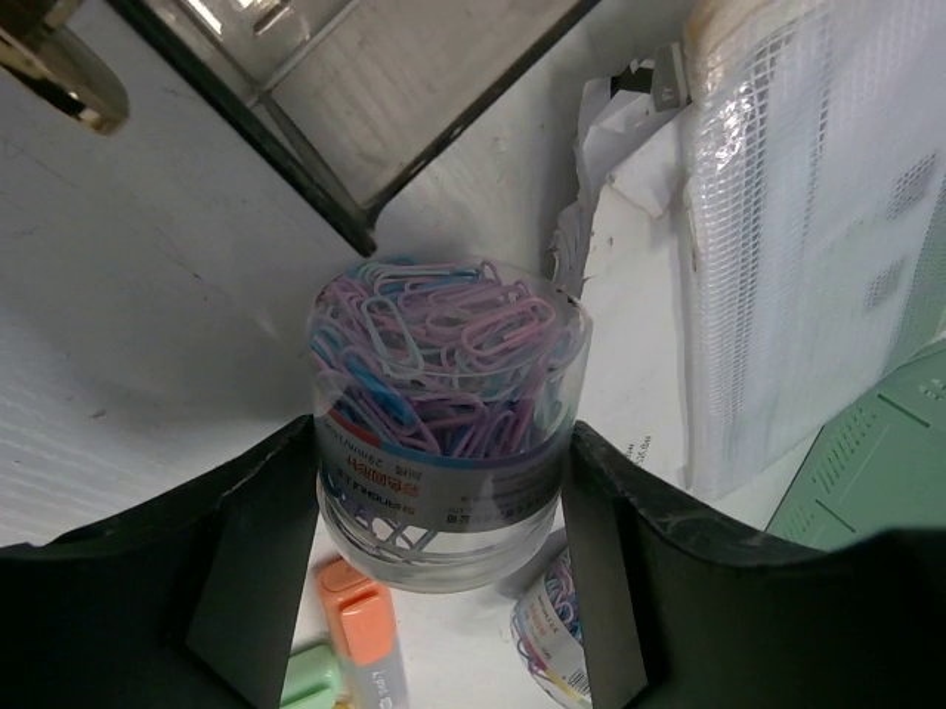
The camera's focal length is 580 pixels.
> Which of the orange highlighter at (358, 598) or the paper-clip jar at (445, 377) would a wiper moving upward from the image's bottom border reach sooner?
the orange highlighter
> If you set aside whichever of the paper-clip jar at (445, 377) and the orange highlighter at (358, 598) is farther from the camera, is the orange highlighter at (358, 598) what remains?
no
